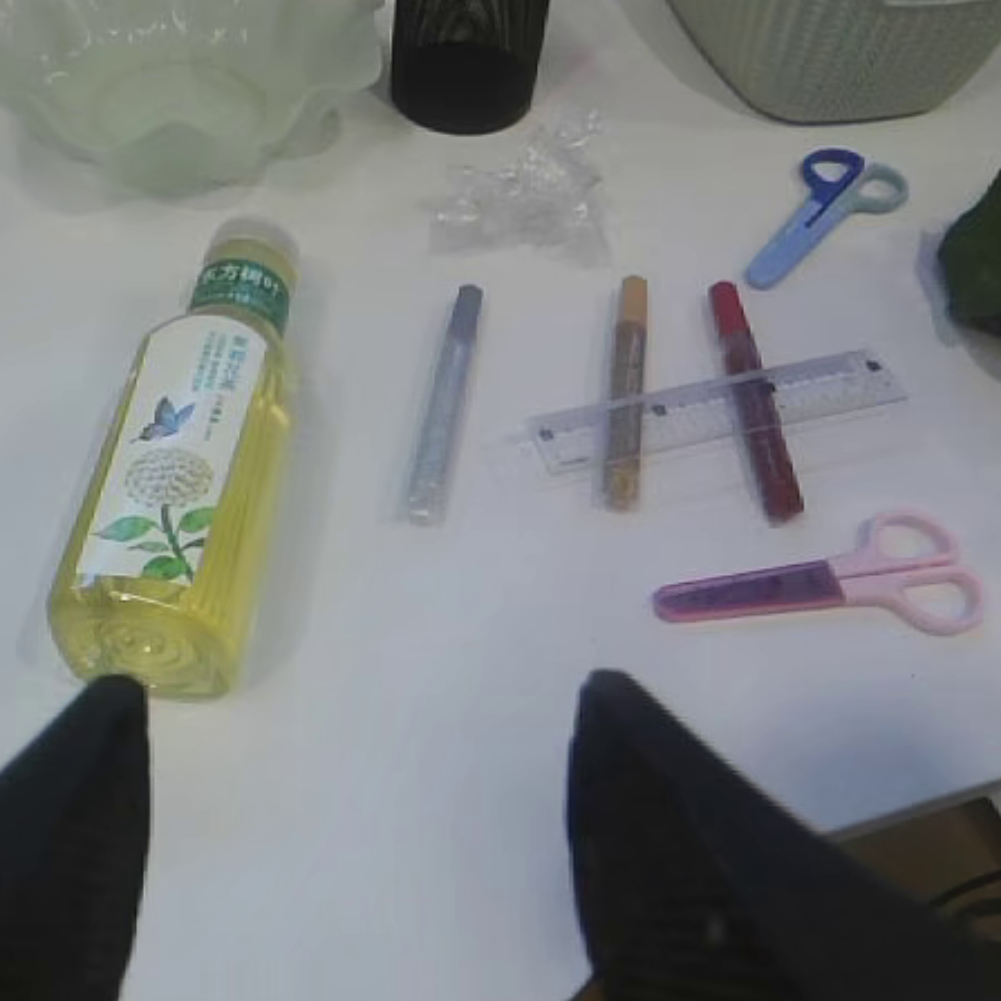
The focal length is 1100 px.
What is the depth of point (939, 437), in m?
0.468
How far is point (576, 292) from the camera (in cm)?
51.9
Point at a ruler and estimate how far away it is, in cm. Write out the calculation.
Location: (693, 415)
Edges: (709, 382), (720, 436)
Size in the image = sqrt((720 - 709)^2 + (436 - 382)^2) = 55 px
True size: about 2.5 cm
Depth = focal length * true size / size in the image = 1100 * 2.5 / 55 = 50.0 cm
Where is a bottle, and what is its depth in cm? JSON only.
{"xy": [162, 567], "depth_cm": 34.6}
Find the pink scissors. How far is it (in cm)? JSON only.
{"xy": [863, 578], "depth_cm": 41.7}
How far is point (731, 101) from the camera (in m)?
0.618
